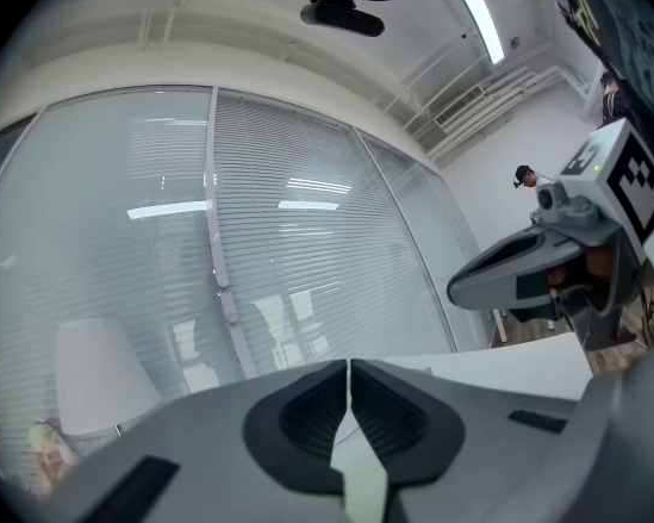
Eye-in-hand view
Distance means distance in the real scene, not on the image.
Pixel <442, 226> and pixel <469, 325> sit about 83.3 cm from each other.
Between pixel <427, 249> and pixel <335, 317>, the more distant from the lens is pixel <427, 249>.
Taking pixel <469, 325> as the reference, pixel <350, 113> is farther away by 38.2 cm.
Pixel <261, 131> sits 75.1 cm from the camera.
